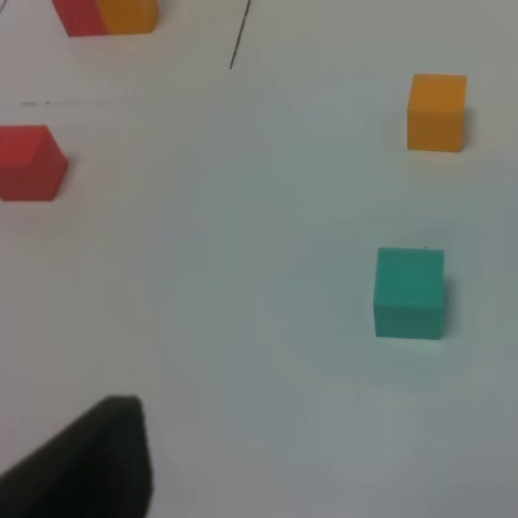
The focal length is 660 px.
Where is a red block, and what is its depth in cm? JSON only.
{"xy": [31, 162], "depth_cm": 48.0}
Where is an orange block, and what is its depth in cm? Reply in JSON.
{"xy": [437, 111], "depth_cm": 47.5}
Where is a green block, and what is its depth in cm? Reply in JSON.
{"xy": [409, 292], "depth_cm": 38.7}
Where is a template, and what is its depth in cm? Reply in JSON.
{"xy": [104, 16], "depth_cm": 61.0}
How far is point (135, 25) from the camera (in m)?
0.616
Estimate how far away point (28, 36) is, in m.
0.633
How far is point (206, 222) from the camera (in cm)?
48.0
